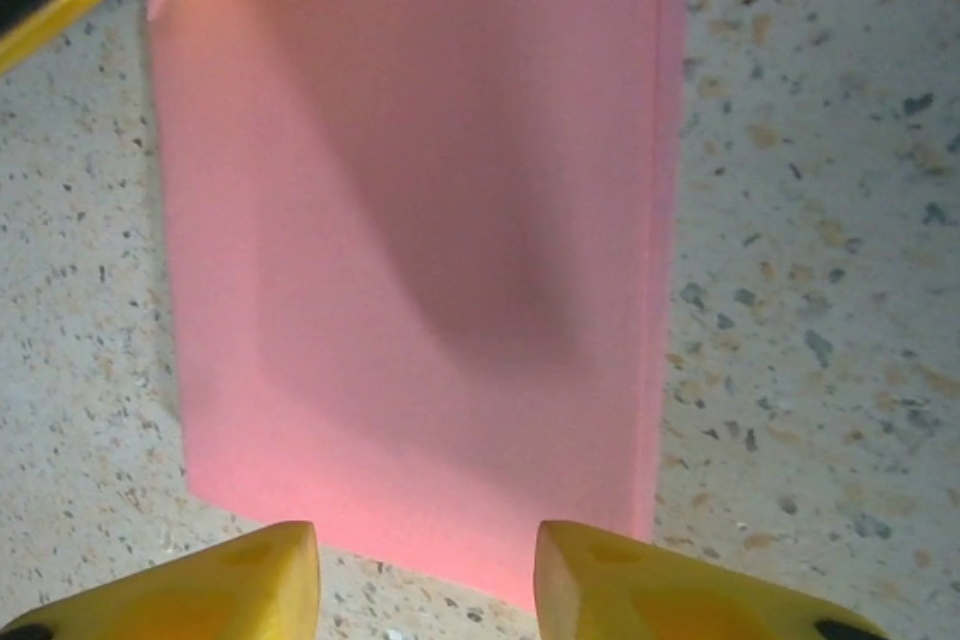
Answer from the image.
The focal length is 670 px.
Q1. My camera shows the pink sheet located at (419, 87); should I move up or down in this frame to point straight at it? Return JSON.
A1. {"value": "up"}

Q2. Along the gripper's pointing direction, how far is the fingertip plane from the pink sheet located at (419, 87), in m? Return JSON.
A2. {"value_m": 0.036}

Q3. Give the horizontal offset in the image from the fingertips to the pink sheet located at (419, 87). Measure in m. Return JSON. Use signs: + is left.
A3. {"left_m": 0.001}

